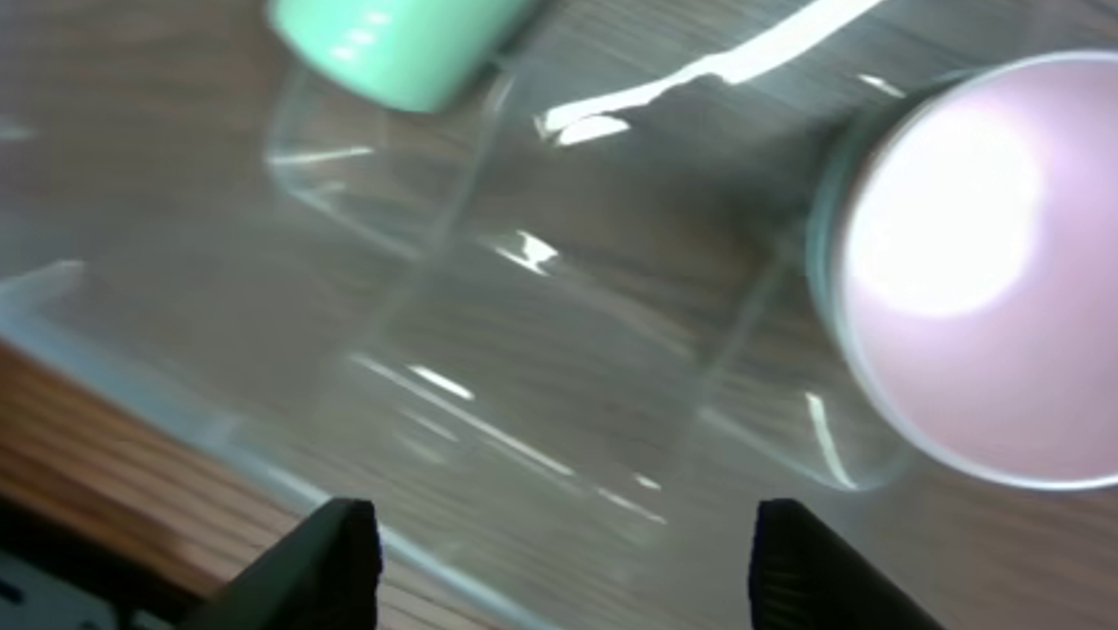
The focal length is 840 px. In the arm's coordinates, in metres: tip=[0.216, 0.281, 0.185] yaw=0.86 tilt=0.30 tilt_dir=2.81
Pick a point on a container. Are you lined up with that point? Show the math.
Container: pixel (458, 313)
Spot straight below the gripper: (617, 259)
Offset right in the image: about -0.055 m
Offset up in the image: about -0.021 m
Image right, in the arm's axes = (cos(yaw), sin(yaw)) = (cos(0.86), sin(0.86)) = (0.652, 0.758)
Image up, in the arm's axes = (-sin(yaw), cos(yaw)) = (-0.758, 0.652)
Move = offset right * image right + offset up * image up = -0.055 * (0.652, 0.758) + (-0.021) * (-0.758, 0.652) = (-0.020, -0.055) m
New position = tip + move = (0.216, 0.281) + (-0.020, -0.055) = (0.196, 0.226) m
Length of the move = sqrt((-0.020)^2 + (-0.055)^2) = 0.059 m
Lined up (within 0.02 m)? 0.059 >= 0.02, so no
